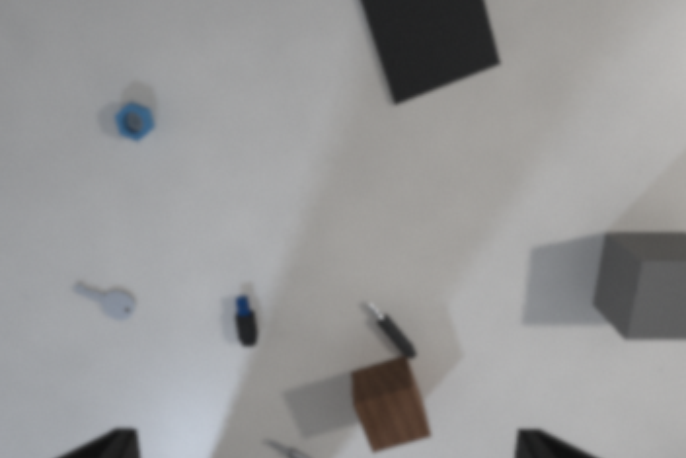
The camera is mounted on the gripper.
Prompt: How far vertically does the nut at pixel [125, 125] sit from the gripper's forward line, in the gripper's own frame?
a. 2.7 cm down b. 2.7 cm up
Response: b

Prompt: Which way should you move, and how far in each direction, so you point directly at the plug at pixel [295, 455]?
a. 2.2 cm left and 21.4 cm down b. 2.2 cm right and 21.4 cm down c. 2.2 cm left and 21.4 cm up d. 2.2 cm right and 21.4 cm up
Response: a

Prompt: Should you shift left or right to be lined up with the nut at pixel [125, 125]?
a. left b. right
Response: a

